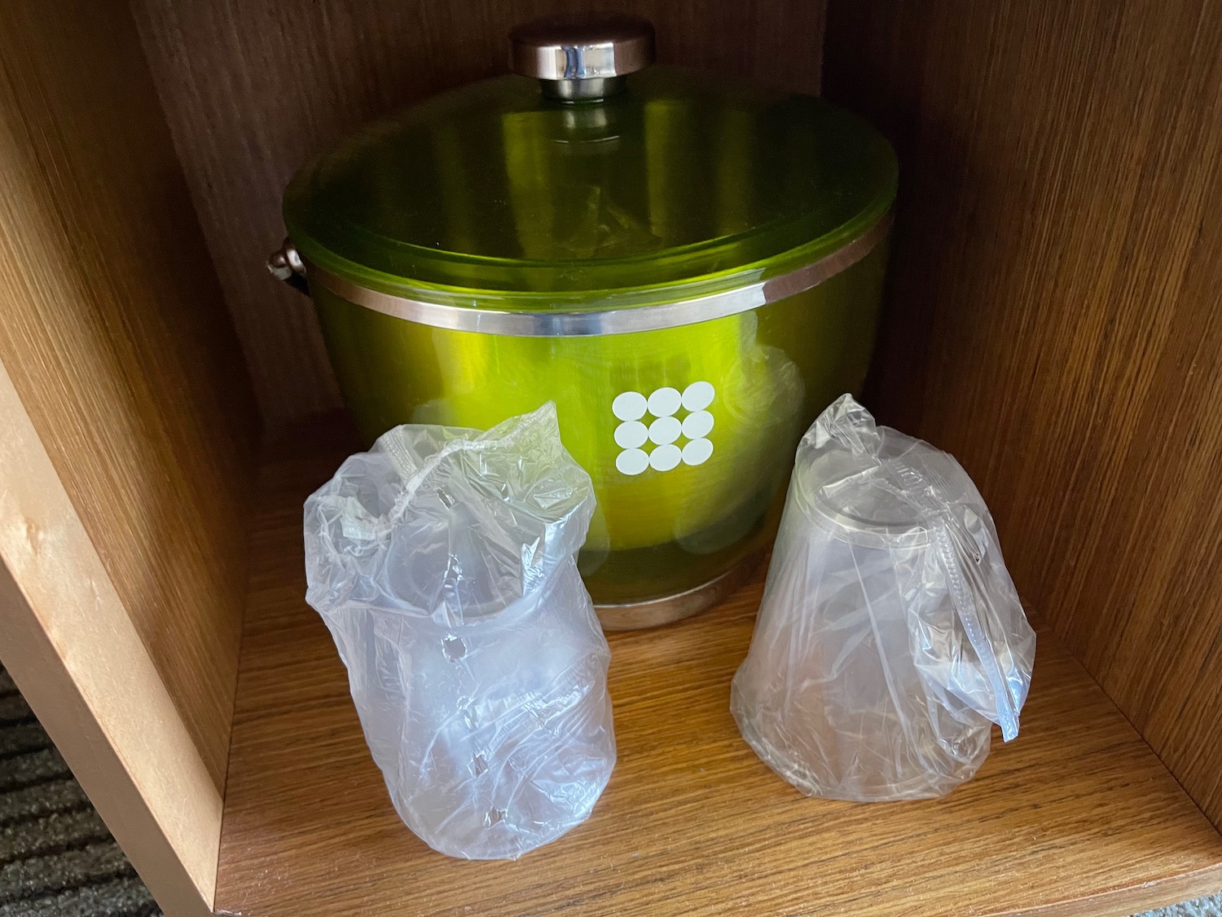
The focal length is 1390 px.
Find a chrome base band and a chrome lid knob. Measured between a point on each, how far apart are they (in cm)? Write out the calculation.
Chrome base band: pixel (674, 601), depth: about 54.9 cm
Chrome lid knob: pixel (582, 53), depth: about 49.0 cm
Offset across the image: about 20.3 cm
Depth offset = 54.9 - 49.0 = 5.9 cm
Distance = sqrt(offset across the image^2 + depth offset^2) = sqrt(20.3^2 + 5.9^2) = 21.1 cm
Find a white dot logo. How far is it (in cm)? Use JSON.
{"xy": [664, 428], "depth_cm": 46.2}
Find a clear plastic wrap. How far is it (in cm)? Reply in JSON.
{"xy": [467, 630], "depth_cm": 43.0}
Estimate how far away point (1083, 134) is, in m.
0.456
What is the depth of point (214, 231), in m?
0.628
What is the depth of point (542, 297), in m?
0.430
